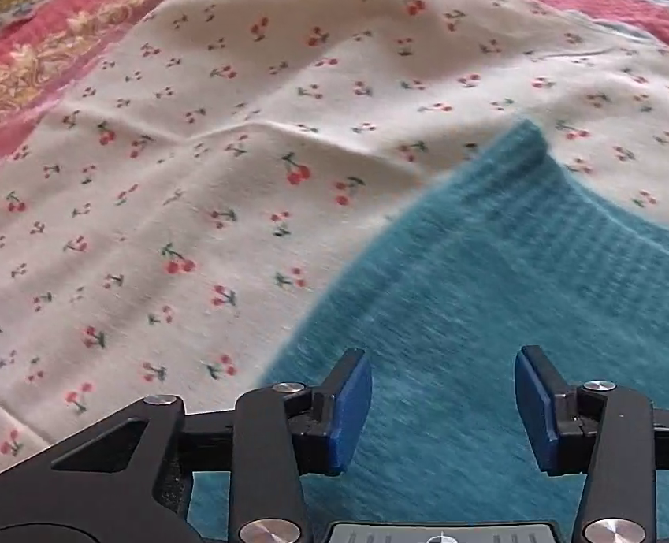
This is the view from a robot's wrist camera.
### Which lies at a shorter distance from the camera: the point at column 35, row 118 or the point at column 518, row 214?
That's the point at column 518, row 214.

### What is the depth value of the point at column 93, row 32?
About 45.2 cm from the camera.

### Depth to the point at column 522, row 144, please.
The depth is 22.6 cm.

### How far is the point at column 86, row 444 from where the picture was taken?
7.9 cm, roughly.

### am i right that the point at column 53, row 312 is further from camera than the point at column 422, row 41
No

